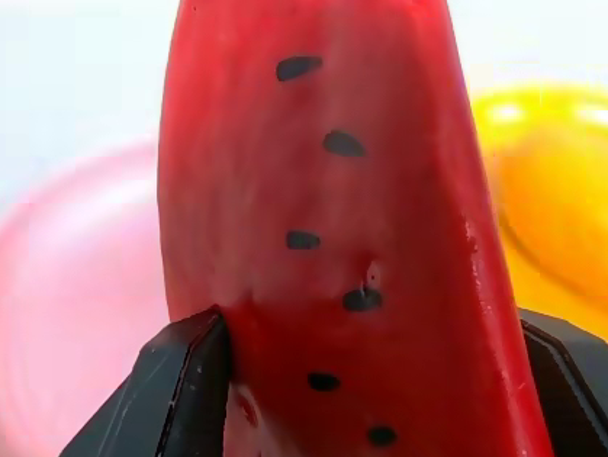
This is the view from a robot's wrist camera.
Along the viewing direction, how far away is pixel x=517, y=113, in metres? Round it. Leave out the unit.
0.33
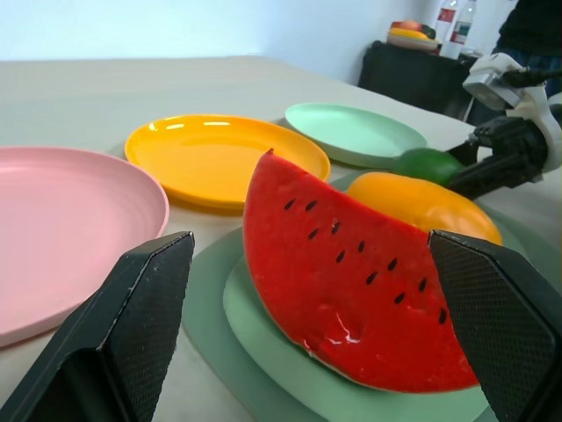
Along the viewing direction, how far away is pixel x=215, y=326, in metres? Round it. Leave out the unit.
0.18
